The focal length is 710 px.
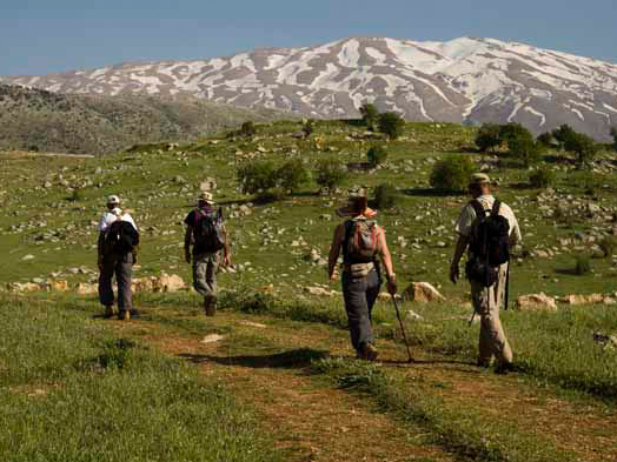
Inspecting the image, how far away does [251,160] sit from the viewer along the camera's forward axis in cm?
5004

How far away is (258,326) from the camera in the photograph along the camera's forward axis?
38.9ft

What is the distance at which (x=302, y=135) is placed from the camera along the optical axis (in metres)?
60.7

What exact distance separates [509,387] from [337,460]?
3008mm

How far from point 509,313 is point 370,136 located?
157 feet

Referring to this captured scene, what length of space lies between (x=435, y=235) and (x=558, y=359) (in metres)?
23.4

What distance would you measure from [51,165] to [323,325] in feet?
218

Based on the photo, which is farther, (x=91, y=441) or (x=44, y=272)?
(x=44, y=272)

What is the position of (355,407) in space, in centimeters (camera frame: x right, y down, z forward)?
(45, 172, 696)

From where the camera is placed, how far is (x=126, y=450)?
5186 mm

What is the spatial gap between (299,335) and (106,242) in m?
4.09

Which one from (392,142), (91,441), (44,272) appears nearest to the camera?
(91,441)

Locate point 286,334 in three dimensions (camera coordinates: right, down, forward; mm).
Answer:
(-345, 1631, 11193)

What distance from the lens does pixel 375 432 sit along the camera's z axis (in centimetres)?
619

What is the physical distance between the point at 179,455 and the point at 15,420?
1541 mm

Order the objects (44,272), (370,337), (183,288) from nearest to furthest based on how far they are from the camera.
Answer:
1. (370,337)
2. (183,288)
3. (44,272)

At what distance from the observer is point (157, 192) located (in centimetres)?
4325

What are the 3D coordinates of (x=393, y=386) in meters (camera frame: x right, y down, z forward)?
(0.88, 1.61, 7.40)

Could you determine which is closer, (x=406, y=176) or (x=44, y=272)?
(x=44, y=272)

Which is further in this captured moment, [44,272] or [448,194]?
[448,194]

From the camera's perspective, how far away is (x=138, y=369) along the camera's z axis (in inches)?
307

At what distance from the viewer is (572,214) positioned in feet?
113

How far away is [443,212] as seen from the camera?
35212 millimetres
